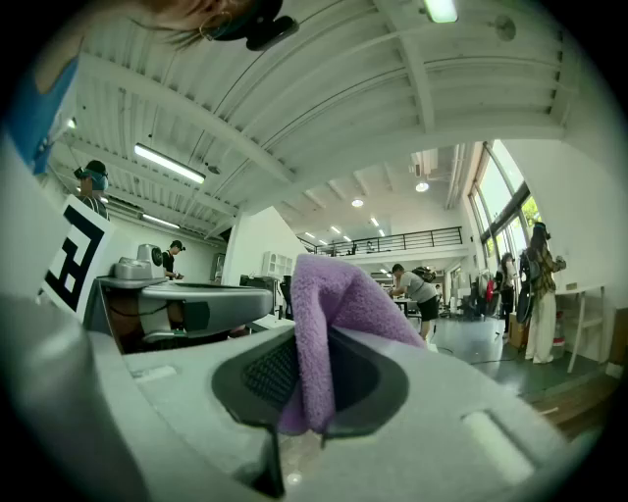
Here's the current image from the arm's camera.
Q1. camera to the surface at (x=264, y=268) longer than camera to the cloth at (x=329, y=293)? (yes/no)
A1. Yes

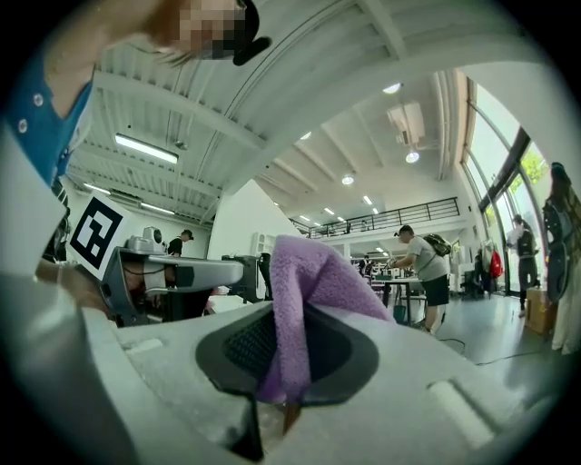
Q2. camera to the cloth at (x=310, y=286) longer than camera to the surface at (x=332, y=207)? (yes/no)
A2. No

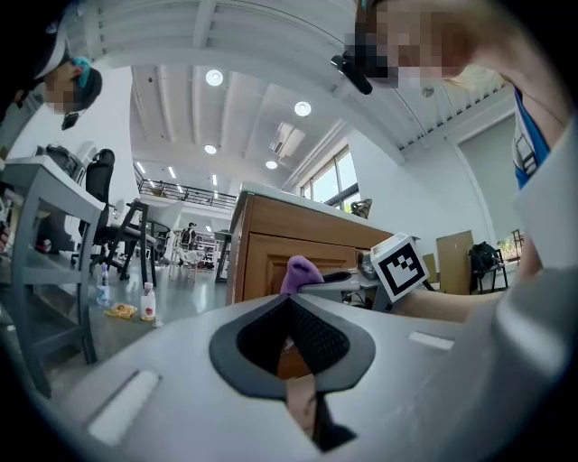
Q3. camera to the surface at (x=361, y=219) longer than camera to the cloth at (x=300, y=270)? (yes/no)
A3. Yes

